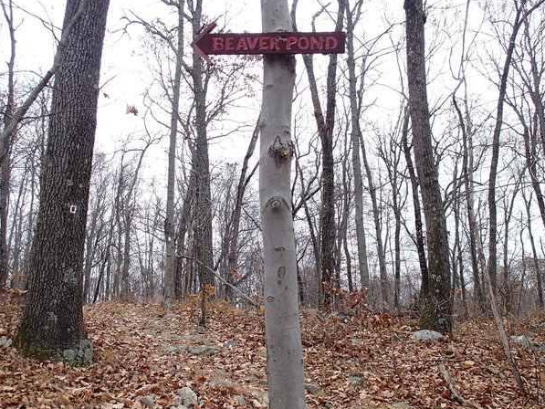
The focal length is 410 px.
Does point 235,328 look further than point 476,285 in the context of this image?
No

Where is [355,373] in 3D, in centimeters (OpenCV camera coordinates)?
(115, 233, 564)

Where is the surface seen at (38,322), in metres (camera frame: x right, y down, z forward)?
(-2.60, 1.32, 4.58)

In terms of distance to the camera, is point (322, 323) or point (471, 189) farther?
point (322, 323)

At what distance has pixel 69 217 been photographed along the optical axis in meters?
4.89

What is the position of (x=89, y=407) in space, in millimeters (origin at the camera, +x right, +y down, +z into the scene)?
(-1677, 1867, 3764)

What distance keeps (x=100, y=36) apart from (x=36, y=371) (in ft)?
13.3

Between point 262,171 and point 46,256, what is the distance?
367 centimetres

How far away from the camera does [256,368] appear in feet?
18.7

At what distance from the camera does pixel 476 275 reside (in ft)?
43.7

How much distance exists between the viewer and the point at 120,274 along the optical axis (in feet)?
65.3

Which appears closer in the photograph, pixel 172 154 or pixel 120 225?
pixel 172 154

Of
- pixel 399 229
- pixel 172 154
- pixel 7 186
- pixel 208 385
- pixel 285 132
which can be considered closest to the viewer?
pixel 285 132

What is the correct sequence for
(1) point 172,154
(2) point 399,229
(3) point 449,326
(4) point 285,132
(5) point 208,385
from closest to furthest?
(4) point 285,132 → (5) point 208,385 → (3) point 449,326 → (1) point 172,154 → (2) point 399,229

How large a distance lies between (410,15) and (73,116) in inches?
255

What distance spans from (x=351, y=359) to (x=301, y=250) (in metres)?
16.5

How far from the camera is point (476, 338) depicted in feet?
23.5

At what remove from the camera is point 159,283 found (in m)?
35.6

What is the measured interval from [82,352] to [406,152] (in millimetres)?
12414

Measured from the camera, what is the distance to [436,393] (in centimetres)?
489

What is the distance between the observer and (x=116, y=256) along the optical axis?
3026cm

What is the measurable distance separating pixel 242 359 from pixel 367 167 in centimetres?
1518

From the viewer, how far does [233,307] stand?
11057 mm
